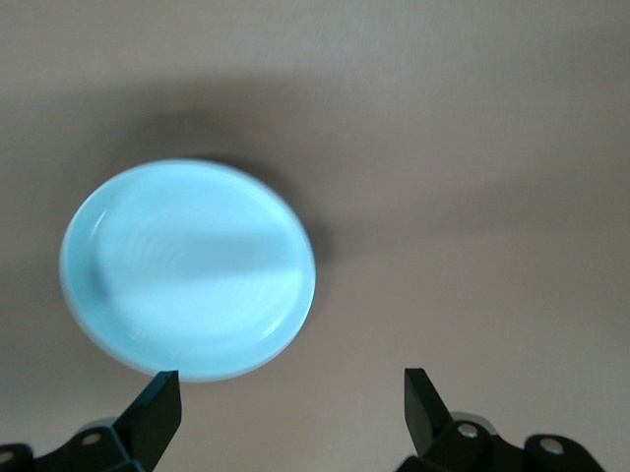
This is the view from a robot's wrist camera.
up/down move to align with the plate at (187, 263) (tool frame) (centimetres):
up 2.4
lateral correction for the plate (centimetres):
left 8.9
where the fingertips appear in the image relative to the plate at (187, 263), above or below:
below
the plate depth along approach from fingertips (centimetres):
13.8
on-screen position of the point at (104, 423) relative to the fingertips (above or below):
below
